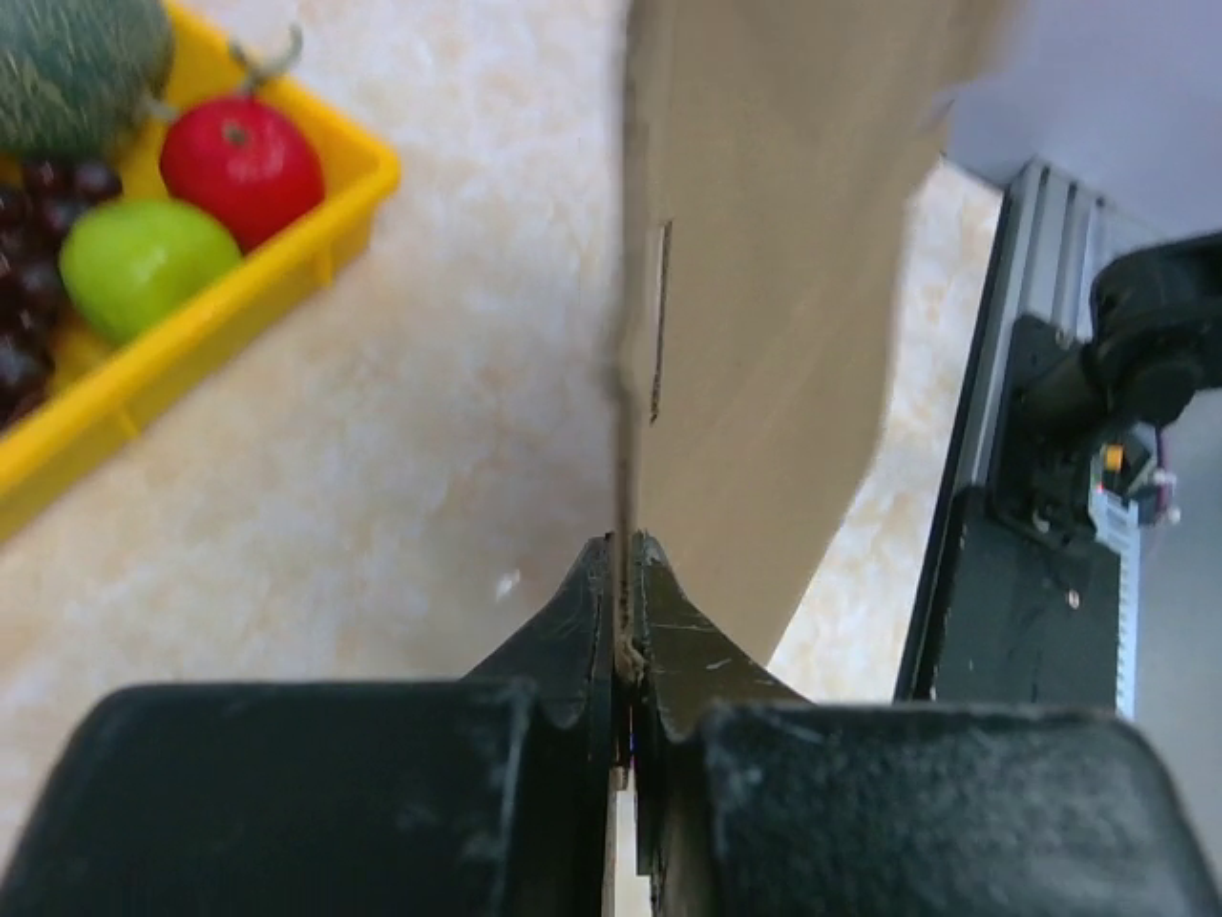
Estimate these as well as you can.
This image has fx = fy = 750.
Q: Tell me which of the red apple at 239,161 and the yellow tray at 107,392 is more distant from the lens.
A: The red apple
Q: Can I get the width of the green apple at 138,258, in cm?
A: Approximately 6.7 centimeters
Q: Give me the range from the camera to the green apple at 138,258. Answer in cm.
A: Approximately 31.7 centimeters
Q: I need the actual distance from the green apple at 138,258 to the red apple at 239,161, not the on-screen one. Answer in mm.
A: Approximately 70 millimeters
